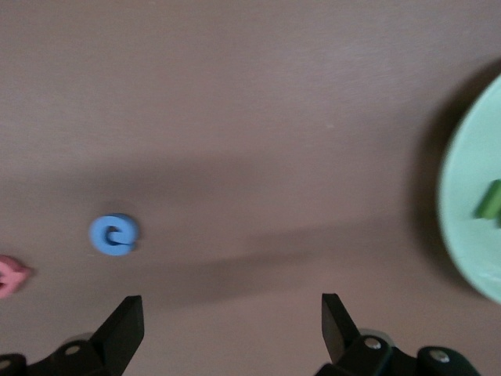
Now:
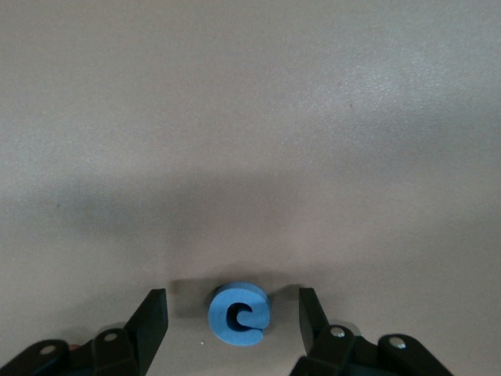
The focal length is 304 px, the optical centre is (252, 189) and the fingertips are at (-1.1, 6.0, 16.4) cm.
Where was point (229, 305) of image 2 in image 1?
[104, 227]
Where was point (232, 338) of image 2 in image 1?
[106, 249]
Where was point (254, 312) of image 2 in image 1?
[121, 233]
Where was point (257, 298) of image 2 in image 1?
[125, 224]
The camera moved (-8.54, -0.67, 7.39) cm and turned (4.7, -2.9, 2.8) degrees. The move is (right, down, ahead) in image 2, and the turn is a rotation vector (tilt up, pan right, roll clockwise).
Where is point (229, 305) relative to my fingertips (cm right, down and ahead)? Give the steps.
Match in image 1: (104, 227)
Lens distortion: small
Corrected for the turn = (104, 227) rotated by (-4.7, 2.9, -2.8) degrees = (123, 258)
Disparity in x = 123 - 229 = -106 px
Pixels from centre = 123 - 252 = -129 px
Depth = (focal length * move right - pixels from centre * move ahead) / disparity = (304 * (-8.54) - (-129) * 7.39) / (-106) = (-2596.16 - (-953.31)) / (-106) = -1642.85 / (-106) = 15.5 cm
Right of the camera = (x - centre x) * depth / focal length = (229 - 252) * 15.5 / 304 = -1.2 cm
Down from the camera = (y - centre y) * depth / focal length = (305 - 189) * 15.5 / 304 = 5.9 cm
From the fingertips = (right, down, depth) - fingertips = (-1.2, 5.9, 15.5) - (-1.1, 6.0, 16.4) = (-0.1, -0.1, -0.9) cm
Is that point where the fingertips would close? yes
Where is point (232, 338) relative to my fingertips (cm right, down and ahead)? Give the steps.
Match in image 1: (106, 249)
Lens distortion: small
Corrected for the turn = (106, 249) rotated by (-4.7, 2.9, -2.8) degrees = (125, 280)
Disparity in x = 125 - 232 = -107 px
Pixels from centre = 125 - 252 = -127 px
Depth = (focal length * move right - pixels from centre * move ahead) / disparity = (304 * (-8.54) - (-127) * 7.39) / (-107) = (-2596.16 - (-938.53)) / (-107) = -1657.63 / (-107) = 15.5 cm
Right of the camera = (x - centre x) * depth / focal length = (232 - 252) * 15.5 / 304 = -1.0 cm
Down from the camera = (y - centre y) * depth / focal length = (338 - 189) * 15.5 / 304 = 7.6 cm
From the fingertips = (right, down, depth) - fingertips = (-1.0, 7.6, 15.5) - (-1.1, 6.0, 16.4) = (0.1, 1.6, -0.9) cm
Is that point where the fingertips would close? maybe
